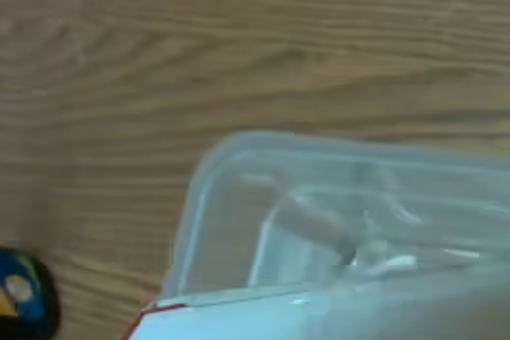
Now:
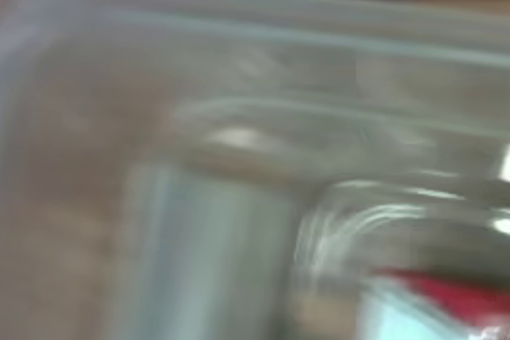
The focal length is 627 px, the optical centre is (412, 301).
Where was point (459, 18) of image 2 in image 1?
[440, 136]
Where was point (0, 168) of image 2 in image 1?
[139, 246]
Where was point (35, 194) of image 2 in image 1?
[163, 262]
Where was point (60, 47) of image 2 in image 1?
[183, 165]
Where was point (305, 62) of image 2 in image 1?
[344, 167]
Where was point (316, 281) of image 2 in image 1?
hidden
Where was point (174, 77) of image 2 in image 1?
[259, 181]
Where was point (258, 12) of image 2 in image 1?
[314, 138]
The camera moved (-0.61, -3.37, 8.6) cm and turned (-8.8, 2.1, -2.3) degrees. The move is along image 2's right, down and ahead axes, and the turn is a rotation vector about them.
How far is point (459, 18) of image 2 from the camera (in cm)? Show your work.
Same point in image 1: (440, 136)
Lens distortion: small
Without the rotation = (440, 136) rotated by (8.8, -2.1, 2.3) degrees = (427, 29)
Disparity in x = 427 − 459 = -32 px
Pixels from centre = 427 − 412 = 15 px
Depth = (focal length × move right − pixels from centre × move ahead) / disparity = (627 × (-0.61) − 15 × 8.6) / (-32) = (-382.47 − 129) / (-32) = -511.47 / (-32) = 16.0 cm
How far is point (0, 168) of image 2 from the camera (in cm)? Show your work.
Same point in image 1: (139, 246)
Lens distortion: small
Without the rotation = (139, 246) rotated by (8.8, -2.1, 2.3) degrees = (108, 133)
Disparity in x = 108 − 0 = 108 px
Pixels from centre = 108 − 412 = -304 px
Depth = (focal length × move right − pixels from centre × move ahead) / disparity = (627 × (-0.61) − (-304) × 8.6) / 108 = (-382.47 − (-2614.4)) / 108 = 2231.93 / 108 = 20.7 cm
